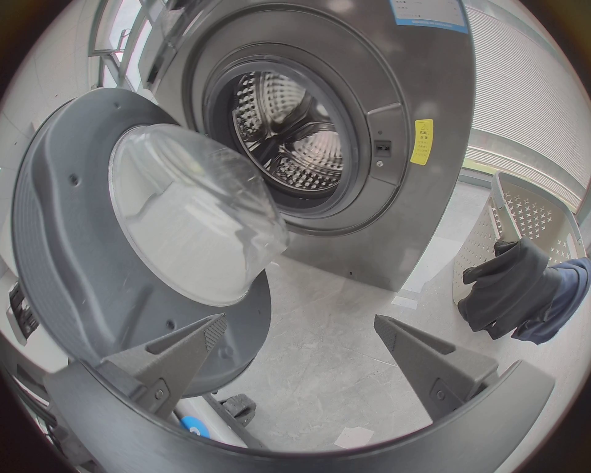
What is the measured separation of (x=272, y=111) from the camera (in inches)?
19.47

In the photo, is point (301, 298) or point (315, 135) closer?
point (315, 135)

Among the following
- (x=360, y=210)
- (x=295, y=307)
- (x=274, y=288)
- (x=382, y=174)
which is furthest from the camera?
(x=274, y=288)

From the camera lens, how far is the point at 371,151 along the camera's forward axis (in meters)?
0.181

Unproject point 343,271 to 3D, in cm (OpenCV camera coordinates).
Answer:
(15.6, 11.5, 51.0)

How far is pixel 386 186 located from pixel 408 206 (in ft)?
0.153

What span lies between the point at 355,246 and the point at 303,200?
16.9 cm

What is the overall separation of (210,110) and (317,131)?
34.3 cm

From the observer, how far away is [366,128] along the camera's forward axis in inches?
6.29

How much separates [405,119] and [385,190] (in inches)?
4.16

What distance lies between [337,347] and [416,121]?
1.833ft

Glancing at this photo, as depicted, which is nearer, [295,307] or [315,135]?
[315,135]

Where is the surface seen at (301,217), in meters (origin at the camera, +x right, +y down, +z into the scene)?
(0.012, -0.045, 0.380)

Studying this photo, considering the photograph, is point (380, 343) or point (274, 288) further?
point (274, 288)

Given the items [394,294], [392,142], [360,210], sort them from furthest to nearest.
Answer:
1. [394,294]
2. [360,210]
3. [392,142]

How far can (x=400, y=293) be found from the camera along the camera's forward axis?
1.516ft

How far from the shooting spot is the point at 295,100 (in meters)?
0.412

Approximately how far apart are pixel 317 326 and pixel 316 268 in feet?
0.723

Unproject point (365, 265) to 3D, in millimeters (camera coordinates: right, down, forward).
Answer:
(189, 79, 410)

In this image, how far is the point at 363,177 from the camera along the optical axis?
219mm

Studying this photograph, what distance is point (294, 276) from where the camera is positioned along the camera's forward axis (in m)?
0.634

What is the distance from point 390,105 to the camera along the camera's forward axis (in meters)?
0.123
